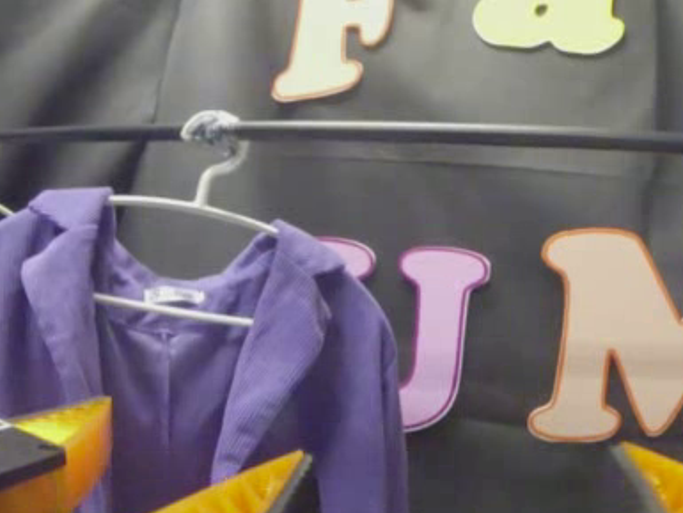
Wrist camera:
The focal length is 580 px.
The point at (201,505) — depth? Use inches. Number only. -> 4.8
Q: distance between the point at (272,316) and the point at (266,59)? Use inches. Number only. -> 26.7
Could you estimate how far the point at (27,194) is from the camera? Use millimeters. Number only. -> 769
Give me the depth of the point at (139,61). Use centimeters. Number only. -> 99.3
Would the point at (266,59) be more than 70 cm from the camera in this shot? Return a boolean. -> True
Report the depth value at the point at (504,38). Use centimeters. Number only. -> 79.2
